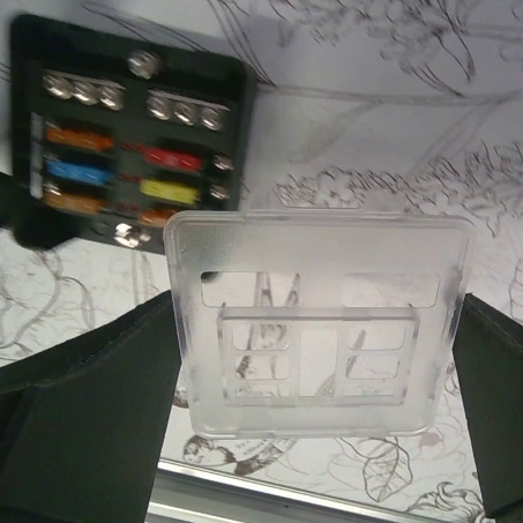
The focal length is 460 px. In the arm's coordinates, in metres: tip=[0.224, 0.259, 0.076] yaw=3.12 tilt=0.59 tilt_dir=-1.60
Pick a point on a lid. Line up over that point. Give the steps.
Lid: at (318, 318)
Where the gripper would land: (306, 303)
Gap right in the picture ≈ 0.004 m
Gap up in the picture ≈ 0.003 m
Picture right, in the arm's axes = (cos(yaw), sin(yaw)) = (cos(3.12), sin(3.12)) = (-1.000, 0.022)
Picture up, in the arm's axes = (-sin(yaw), cos(yaw)) = (-0.022, -1.000)
Move = gap right * picture right + gap up * picture up = 0.004 * (-1.000, 0.022) + 0.003 * (-0.022, -1.000) = (-0.004, -0.003) m
Target = tip + move = (0.224, 0.259) + (-0.004, -0.003) = (0.220, 0.256) m
Distance to move = sqrt((-0.004)^2 + (-0.003)^2) = 0.005 m
Already lined up (within 0.02 m)? 0.005 < 0.02, so yes
